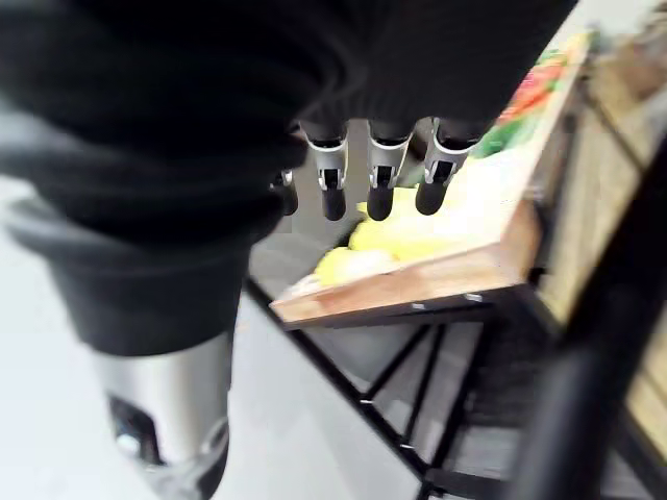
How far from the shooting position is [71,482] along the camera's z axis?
60.0cm

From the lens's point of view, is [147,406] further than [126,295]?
Yes

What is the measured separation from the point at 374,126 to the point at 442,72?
64 millimetres

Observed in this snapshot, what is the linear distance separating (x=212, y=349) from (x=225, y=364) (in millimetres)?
12

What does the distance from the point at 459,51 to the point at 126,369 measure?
0.11 m

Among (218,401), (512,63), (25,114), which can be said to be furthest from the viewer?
(218,401)

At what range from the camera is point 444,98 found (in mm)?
76

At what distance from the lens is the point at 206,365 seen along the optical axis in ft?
0.30

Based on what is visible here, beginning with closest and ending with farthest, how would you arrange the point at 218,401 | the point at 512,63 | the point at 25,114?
the point at 25,114 → the point at 512,63 → the point at 218,401

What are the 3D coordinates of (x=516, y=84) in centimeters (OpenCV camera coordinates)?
(4.6, -4.2, 7.5)

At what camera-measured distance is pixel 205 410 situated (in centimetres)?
9.9

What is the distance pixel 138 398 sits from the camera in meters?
0.09

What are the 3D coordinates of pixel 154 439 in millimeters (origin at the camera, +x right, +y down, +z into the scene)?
(-52, 54, 96)

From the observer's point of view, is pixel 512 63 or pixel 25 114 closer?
pixel 25 114

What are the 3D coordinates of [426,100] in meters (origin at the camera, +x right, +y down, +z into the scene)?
(0.025, -0.040, 0.078)

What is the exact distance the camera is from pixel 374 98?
76 millimetres

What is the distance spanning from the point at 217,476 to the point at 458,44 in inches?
5.96

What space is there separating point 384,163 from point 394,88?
96mm

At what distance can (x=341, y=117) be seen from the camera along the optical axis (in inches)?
3.34

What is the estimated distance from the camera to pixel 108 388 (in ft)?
0.28

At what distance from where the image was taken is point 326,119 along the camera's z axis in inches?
3.38

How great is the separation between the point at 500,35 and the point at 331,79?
0.110ft

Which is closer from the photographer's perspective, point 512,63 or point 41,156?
point 41,156
